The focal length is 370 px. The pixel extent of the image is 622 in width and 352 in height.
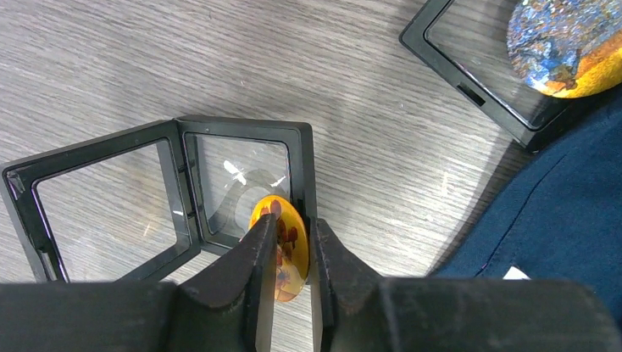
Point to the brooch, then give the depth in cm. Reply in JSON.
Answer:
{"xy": [296, 253], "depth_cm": 13.7}

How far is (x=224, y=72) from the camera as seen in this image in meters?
0.161

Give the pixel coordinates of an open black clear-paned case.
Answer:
(150, 191)

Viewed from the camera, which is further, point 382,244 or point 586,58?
point 382,244

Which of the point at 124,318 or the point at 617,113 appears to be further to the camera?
the point at 617,113

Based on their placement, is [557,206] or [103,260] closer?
[557,206]

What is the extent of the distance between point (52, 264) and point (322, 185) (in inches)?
4.38

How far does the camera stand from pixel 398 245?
0.177m

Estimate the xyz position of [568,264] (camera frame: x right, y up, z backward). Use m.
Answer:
(0.112, -0.039, -0.163)

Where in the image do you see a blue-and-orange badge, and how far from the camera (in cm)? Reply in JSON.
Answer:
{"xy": [582, 30], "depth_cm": 12.0}

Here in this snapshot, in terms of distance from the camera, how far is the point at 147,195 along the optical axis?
193 mm

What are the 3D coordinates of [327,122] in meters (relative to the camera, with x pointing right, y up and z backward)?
(0.007, 0.023, -0.161)

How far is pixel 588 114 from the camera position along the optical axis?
130 mm

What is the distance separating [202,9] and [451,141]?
11.8 cm

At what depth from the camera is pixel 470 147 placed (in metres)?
0.154

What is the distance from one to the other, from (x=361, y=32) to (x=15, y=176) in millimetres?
131

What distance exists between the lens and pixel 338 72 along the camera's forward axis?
152mm

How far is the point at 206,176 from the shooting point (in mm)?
178

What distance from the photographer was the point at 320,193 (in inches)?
6.86

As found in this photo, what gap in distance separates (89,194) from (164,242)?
0.165 feet
